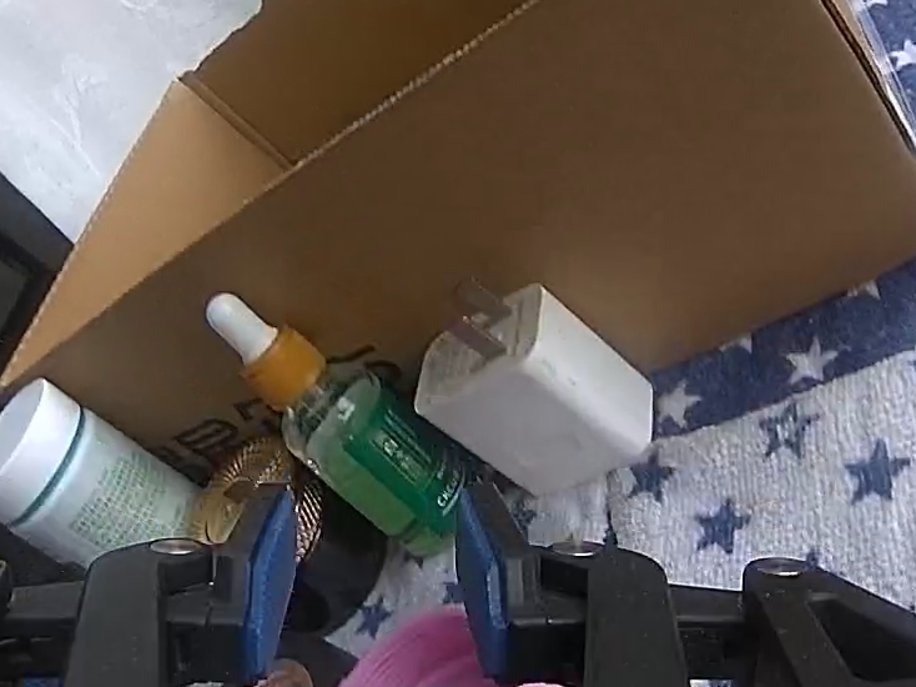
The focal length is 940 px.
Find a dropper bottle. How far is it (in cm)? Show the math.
Position in the image: (366, 444)
Edge pixels: (298, 456), (370, 373)
Apparent size = √((370 - 298)² + (456 - 373)²) = 110 px
Real size ≈ 3.0 cm
Depth = focal length × real size / apparent size = 940 × 3.0 / 110 = 25.6 cm
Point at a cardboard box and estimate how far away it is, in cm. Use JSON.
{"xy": [587, 60], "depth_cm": 17.6}
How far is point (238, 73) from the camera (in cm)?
44.7
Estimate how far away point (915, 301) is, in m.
0.190
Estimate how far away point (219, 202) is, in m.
0.440
